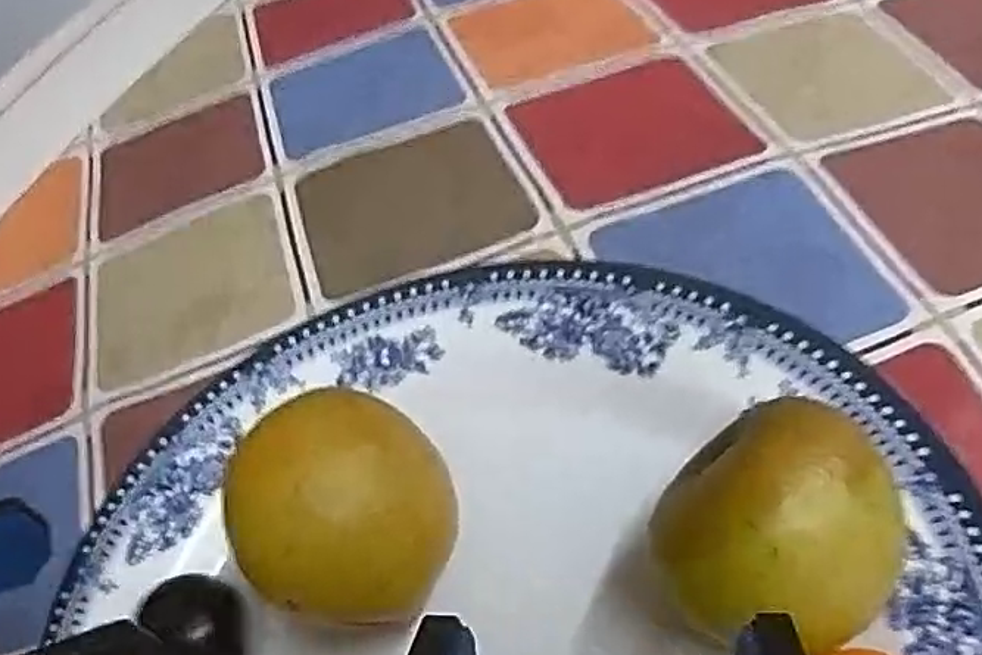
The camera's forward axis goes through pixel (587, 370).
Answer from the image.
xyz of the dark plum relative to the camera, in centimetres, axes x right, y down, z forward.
(-8.4, 4.6, 16.8)
